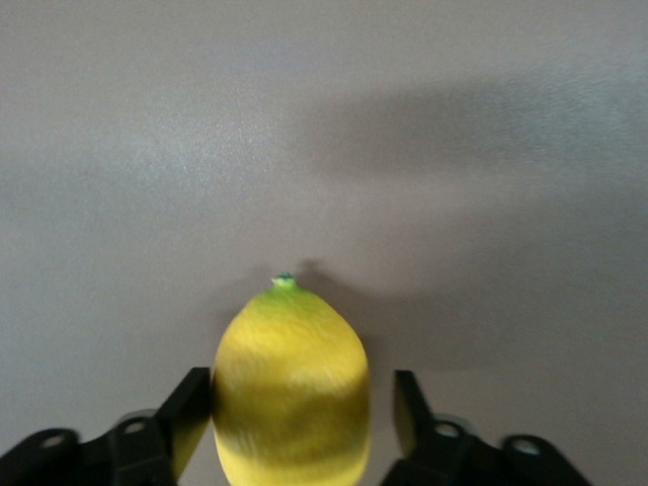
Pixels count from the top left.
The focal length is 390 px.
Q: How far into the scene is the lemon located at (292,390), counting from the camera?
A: 128 millimetres
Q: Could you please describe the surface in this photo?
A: A plain, smooth grey surface
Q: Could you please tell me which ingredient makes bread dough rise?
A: Yeast
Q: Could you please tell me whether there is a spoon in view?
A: No, there isn't.
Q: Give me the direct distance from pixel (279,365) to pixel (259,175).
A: 80 millimetres
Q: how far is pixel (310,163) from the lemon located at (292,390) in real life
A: 90 millimetres
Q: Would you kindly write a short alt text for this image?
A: A yellow lemon with a green tip sits between two black gripper fingers.
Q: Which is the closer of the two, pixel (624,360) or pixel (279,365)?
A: Pixel (279,365)
